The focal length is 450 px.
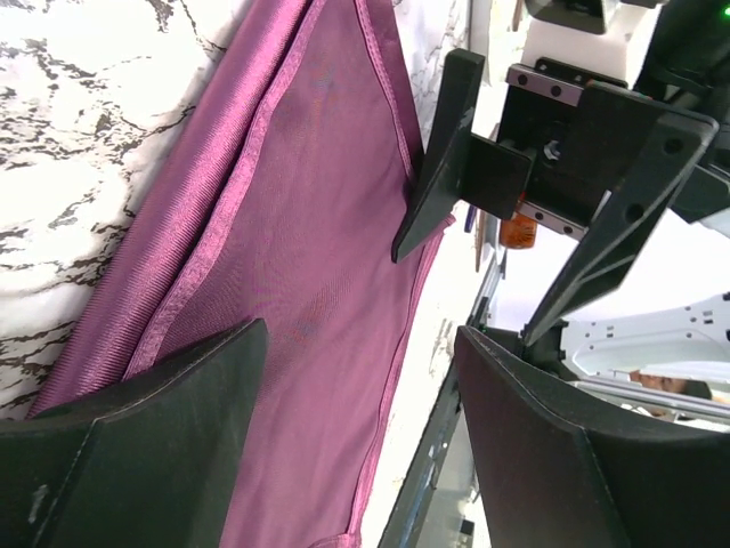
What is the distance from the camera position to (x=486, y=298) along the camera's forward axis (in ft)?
2.475

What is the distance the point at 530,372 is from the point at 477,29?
0.375 metres

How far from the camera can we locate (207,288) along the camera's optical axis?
124mm

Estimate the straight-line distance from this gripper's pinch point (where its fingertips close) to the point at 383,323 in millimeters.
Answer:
122

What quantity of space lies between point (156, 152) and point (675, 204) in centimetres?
32.5

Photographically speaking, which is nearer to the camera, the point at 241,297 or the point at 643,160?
the point at 241,297

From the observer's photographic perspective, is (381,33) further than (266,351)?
Yes

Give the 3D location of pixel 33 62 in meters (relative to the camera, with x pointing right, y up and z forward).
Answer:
(-0.060, 0.039, 0.080)

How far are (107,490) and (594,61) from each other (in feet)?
0.853

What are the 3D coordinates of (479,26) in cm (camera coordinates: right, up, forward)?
(9.6, 21.8, 38.2)

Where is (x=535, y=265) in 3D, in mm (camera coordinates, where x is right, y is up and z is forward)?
(342, 29, 910)

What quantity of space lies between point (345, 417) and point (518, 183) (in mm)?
174

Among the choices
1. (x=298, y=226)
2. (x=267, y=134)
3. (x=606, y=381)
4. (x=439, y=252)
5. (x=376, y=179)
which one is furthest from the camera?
(x=606, y=381)

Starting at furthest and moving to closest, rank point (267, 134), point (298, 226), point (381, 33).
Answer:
point (381, 33), point (298, 226), point (267, 134)

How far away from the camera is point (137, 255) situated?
0.101m

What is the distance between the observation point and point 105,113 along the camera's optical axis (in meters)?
0.094

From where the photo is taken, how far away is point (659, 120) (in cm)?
19.6

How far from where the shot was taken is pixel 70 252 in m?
0.091

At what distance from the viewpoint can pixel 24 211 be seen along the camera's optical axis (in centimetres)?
8.2

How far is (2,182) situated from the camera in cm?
7.8

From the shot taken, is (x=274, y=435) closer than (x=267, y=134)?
No

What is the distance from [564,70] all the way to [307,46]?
0.154 m

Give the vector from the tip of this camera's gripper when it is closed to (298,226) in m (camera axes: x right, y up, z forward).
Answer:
(-0.020, 0.038, 0.017)

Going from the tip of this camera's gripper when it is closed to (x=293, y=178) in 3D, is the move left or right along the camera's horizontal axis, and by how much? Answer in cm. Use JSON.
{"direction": "left", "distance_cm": 2.0}

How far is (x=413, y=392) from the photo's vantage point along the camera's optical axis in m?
0.389

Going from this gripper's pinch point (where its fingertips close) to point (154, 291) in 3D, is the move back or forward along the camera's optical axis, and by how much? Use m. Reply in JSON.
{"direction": "back", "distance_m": 0.044}

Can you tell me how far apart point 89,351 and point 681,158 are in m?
0.231
